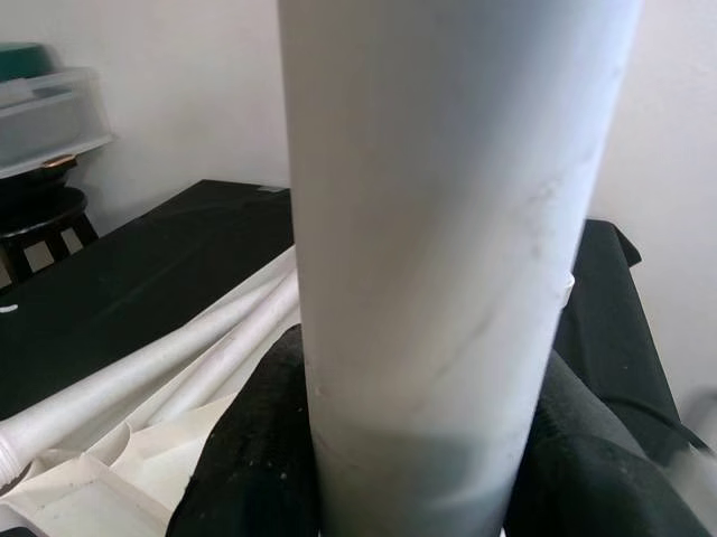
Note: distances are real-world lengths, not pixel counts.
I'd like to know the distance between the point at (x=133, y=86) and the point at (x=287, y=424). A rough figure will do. approx. 36 inches
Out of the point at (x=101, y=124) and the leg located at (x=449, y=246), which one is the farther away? the point at (x=101, y=124)
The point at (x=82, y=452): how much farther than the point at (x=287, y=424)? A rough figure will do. approx. 12 inches
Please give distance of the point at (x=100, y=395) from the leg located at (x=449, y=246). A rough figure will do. approx. 16 inches
